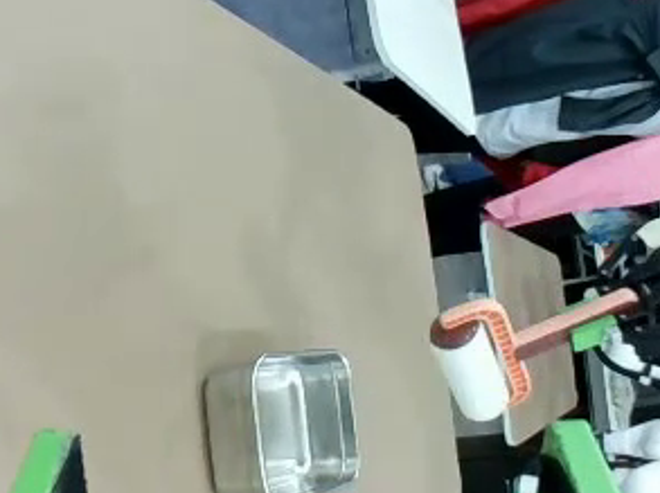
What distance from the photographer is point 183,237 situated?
0.66 metres

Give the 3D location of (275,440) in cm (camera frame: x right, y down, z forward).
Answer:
(-4.5, 16.5, 68.2)

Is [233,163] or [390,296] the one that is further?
[390,296]

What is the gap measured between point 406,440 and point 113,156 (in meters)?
0.60

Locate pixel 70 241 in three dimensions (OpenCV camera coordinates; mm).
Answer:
(-175, -2, 534)

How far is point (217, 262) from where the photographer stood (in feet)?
2.29

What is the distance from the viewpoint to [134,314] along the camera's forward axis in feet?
1.91

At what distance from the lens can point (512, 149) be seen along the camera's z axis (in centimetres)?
213.9

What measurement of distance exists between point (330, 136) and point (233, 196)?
261 millimetres

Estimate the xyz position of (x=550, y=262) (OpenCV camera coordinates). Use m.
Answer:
(0.782, 0.059, 2.831)

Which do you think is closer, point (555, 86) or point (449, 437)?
point (449, 437)

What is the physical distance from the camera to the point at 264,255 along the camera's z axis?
779mm

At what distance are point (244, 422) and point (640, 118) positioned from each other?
5.377 ft

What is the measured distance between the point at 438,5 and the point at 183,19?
41.62 inches

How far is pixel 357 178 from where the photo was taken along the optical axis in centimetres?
102.7

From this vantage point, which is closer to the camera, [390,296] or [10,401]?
[10,401]

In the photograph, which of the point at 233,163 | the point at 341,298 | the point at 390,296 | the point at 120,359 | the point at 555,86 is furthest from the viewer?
the point at 555,86

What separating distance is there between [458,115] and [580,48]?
0.49m

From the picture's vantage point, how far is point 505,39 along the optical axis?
76.69 inches

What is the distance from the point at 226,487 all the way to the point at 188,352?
0.11 meters

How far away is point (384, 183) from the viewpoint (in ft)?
3.67

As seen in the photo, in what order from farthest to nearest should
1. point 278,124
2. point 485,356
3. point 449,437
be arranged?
point 449,437 → point 278,124 → point 485,356

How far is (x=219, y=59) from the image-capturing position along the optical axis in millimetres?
759
